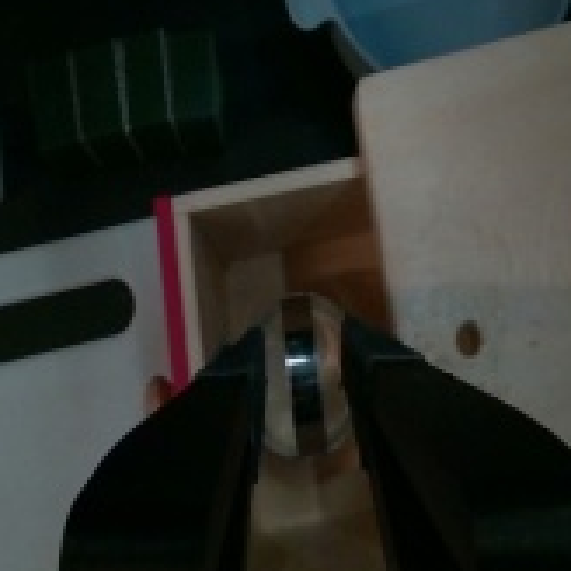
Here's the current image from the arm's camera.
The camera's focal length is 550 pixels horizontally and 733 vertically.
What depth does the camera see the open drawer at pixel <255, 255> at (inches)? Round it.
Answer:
11 inches
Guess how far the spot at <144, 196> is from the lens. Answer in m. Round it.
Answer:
0.30 metres
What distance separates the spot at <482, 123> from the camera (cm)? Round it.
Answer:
19 centimetres
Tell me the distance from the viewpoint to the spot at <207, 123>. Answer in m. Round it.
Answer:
0.27 metres
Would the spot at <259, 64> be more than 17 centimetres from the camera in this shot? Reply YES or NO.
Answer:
YES
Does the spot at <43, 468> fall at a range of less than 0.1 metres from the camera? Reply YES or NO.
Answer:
NO
